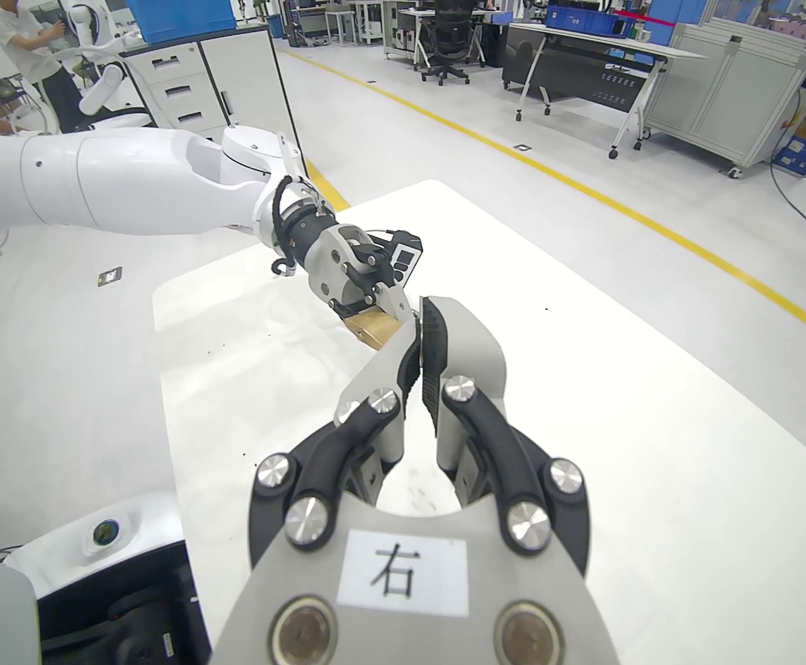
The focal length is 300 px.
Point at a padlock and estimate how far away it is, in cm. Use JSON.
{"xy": [368, 329], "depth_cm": 25.1}
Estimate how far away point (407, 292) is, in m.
0.465
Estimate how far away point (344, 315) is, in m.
0.280
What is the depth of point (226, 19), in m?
1.610
